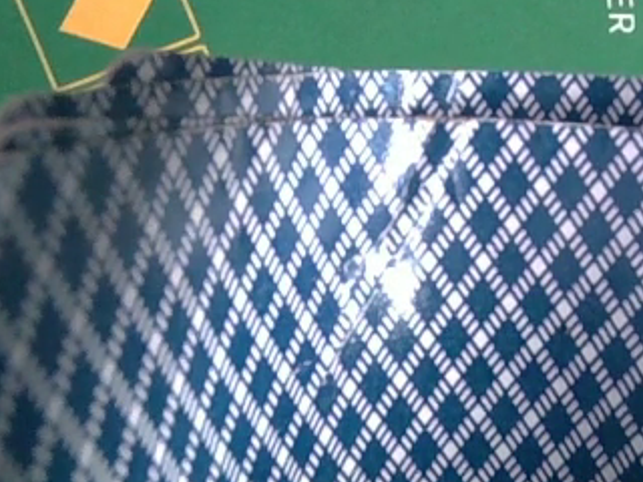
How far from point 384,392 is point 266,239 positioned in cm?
1.4

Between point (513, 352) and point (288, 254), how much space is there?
0.67 inches

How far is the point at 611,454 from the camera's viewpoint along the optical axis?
55 mm

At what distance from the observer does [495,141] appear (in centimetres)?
5.3

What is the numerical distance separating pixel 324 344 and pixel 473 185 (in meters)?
0.015

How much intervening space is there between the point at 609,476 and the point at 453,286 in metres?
0.018

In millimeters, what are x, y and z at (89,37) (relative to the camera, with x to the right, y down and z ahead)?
(-84, -75, 294)

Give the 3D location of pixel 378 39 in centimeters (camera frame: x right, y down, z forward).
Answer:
(2.1, -7.6, 29.1)

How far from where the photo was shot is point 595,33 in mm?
289

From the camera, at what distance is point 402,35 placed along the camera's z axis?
0.954 feet

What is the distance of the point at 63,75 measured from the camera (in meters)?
0.296

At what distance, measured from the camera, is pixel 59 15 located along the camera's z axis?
29.4 centimetres

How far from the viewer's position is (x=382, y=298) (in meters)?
0.055

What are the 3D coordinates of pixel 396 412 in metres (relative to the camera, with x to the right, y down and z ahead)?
(0.005, 0.012, 0.057)

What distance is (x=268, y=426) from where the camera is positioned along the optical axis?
0.189ft

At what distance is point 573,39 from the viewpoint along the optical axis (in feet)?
0.949
